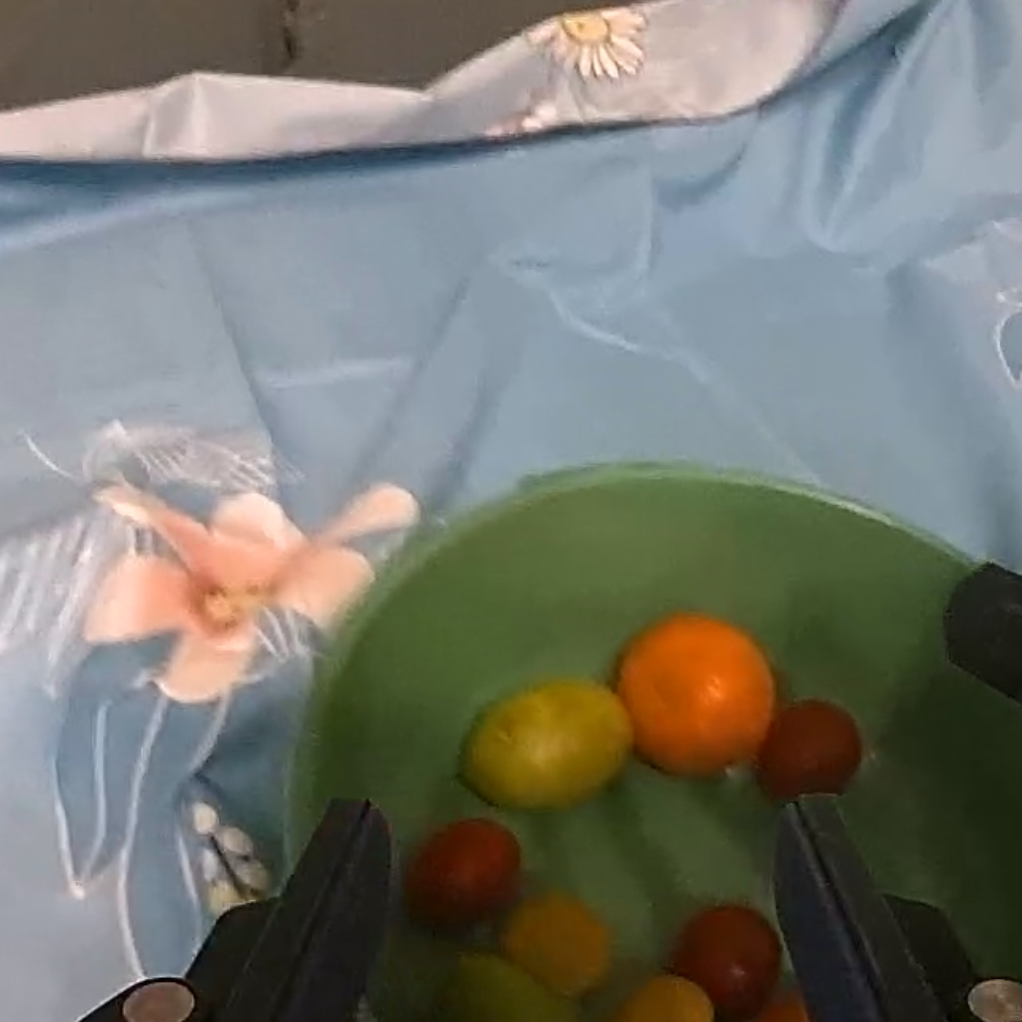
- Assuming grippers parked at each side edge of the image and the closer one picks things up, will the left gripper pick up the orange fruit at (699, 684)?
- no
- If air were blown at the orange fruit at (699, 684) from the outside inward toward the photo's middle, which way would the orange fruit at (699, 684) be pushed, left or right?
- left
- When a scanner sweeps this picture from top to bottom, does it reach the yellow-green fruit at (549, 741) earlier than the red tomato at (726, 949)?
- yes
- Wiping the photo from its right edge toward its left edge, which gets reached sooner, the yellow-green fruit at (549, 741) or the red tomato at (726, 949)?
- the red tomato
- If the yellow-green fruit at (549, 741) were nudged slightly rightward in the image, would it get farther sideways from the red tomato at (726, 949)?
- no
